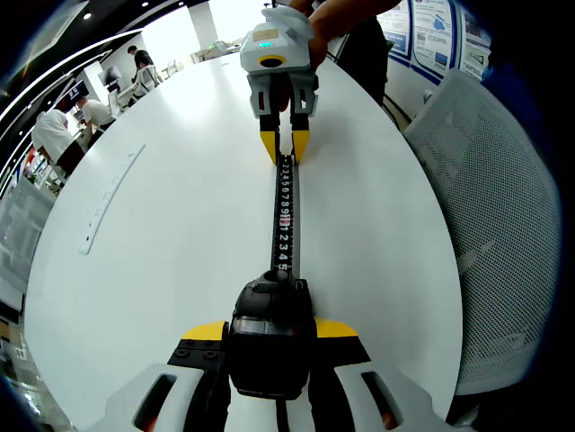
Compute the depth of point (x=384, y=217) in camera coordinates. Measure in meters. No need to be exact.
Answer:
~0.20 meters
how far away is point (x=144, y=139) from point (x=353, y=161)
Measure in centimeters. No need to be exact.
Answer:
~51 centimeters
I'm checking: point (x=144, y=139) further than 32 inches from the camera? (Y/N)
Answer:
N
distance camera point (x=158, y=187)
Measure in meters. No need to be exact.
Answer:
~0.27 meters
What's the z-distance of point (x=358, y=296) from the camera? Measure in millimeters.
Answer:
~159 millimeters
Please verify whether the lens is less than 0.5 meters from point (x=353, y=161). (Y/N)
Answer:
Y
